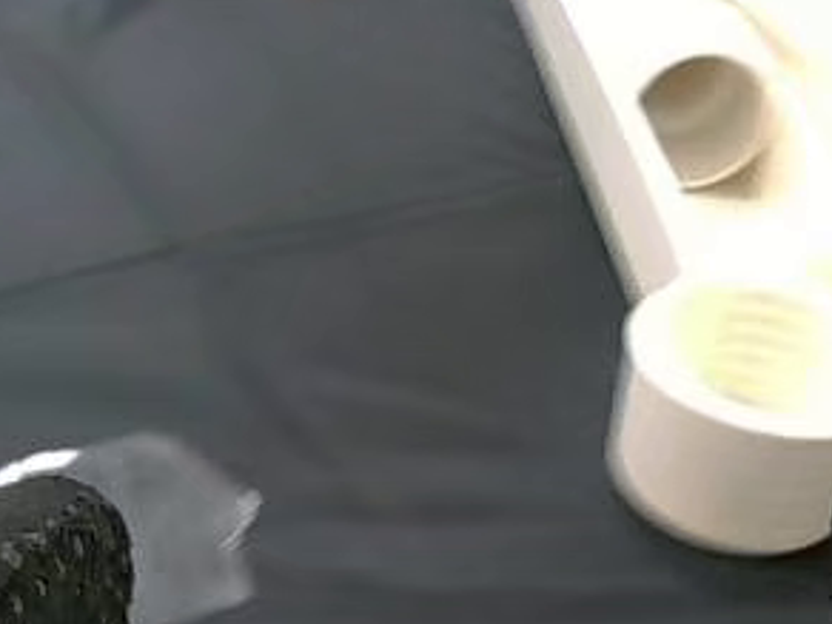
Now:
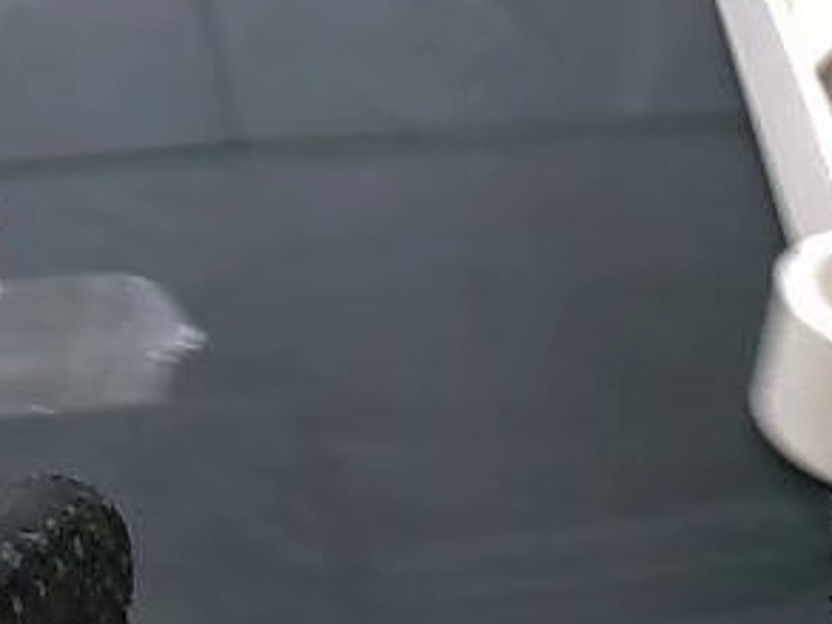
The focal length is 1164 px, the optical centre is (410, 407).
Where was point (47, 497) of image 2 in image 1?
on the gripper
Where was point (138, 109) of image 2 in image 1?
[36, 219]
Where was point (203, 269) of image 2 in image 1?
[218, 415]
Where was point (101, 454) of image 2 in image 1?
out of view
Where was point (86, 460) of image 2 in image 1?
out of view
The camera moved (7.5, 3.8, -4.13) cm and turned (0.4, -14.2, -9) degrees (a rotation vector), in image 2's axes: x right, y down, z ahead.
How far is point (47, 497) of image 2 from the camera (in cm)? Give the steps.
Same point in image 1: it moves with the camera, so can't triangulate
Depth by eye: about 8.9 cm
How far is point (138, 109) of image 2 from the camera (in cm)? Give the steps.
Same point in image 1: (36, 219)
Lens distortion: small
Corrected for the turn = (36, 219) rotated by (-0.4, 14.2, 9) degrees = (367, 204)
Disparity in x = 367 - 138 = 229 px
Pixels from centre = 367 - 410 = -43 px
Depth = (focal length * move right - pixels from centre * move ahead) / disparity = (1164 * 7.5 - (-43) * (-4.13)) / 229 = (8730 - 177.59) / 229 = 8552.41 / 229 = 37.3 cm
